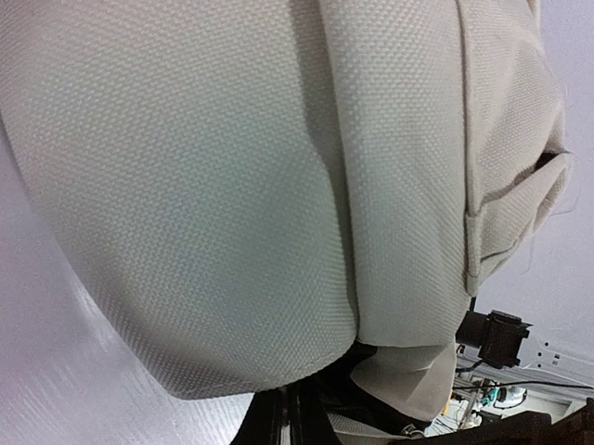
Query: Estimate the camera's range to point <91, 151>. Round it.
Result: approx. 0.05 m
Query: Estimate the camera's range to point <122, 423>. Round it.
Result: approx. 0.10 m
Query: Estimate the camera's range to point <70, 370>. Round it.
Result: approx. 0.09 m
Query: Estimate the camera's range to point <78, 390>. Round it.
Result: approx. 0.09 m
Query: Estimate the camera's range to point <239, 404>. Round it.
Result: approx. 0.16 m
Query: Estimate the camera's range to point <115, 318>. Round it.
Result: approx. 0.06 m
